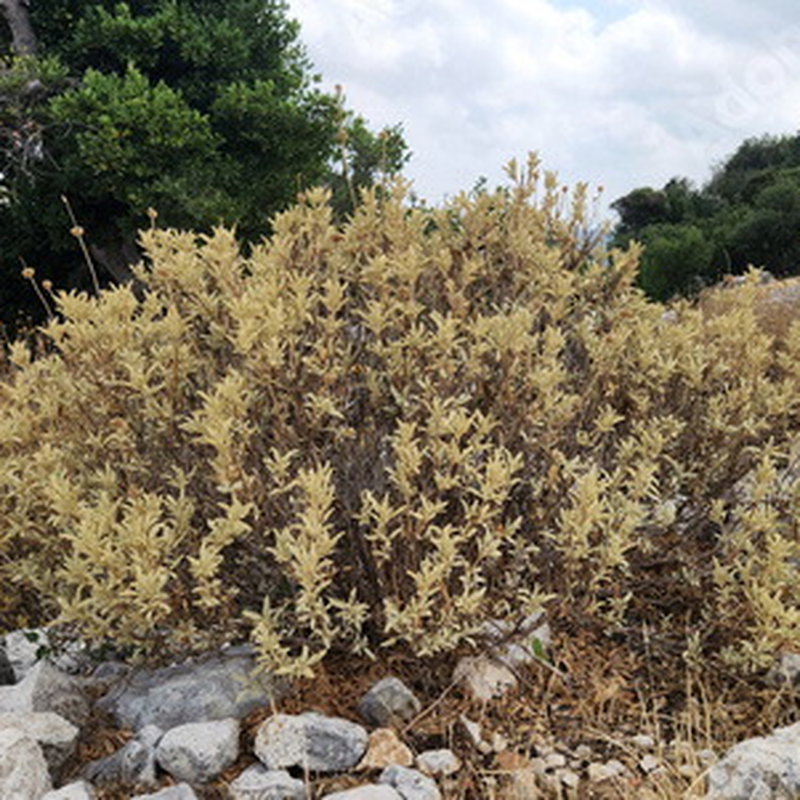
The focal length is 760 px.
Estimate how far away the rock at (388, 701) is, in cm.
254.7
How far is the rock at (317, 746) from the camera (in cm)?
233.0
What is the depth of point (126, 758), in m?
2.38
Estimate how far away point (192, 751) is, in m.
2.32
